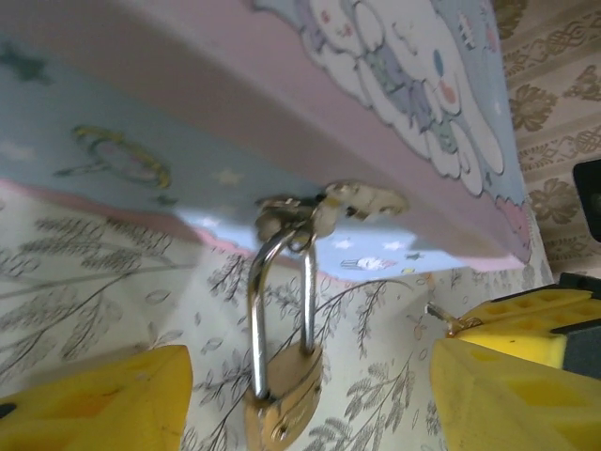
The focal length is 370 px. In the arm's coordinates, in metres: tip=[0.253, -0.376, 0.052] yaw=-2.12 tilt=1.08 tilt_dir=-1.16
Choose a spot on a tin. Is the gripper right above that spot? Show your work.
Tin: pixel (142, 113)
Spot straight below the gripper: (228, 361)
Offset right in the picture ≈ -0.057 m
Offset up in the picture ≈ 0.034 m
Picture right, in the arm's axes = (cos(yaw), sin(yaw)) = (cos(-2.12), sin(-2.12)) = (-0.522, -0.853)
Picture up, in the arm's axes = (-sin(yaw), cos(yaw)) = (0.853, -0.522)
Move = offset right × picture right + offset up × picture up = -0.057 × (-0.522, -0.853) + 0.034 × (0.853, -0.522) = (0.059, 0.031) m
Goal = tip + move = (0.253, -0.376) + (0.059, 0.031) = (0.312, -0.345) m
Distance to move = √(0.059² + 0.031²) = 0.067 m
Lined up (within 0.02 m)? 0.067 ≥ 0.02, so no
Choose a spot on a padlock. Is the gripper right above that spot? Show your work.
Padlock: pixel (286, 407)
Spot straight below the gripper: (228, 361)
Offset right in the picture ≈ 0.007 m
Offset up in the picture ≈ -0.012 m
Picture right, in the arm's axes = (cos(yaw), sin(yaw)) = (cos(-2.12), sin(-2.12)) = (-0.522, -0.853)
Picture up, in the arm's axes = (-sin(yaw), cos(yaw)) = (0.853, -0.522)
Move = offset right × picture right + offset up × picture up = 0.007 × (-0.522, -0.853) + (-0.012) × (0.853, -0.522) = (-0.014, 0.000) m
Goal = tip + move = (0.253, -0.376) + (-0.014, 0.000) = (0.239, -0.376) m
Distance to move = √((-0.014)² + 0.000²) = 0.014 m
Lined up (within 0.02 m)? 0.014 < 0.02, so yes
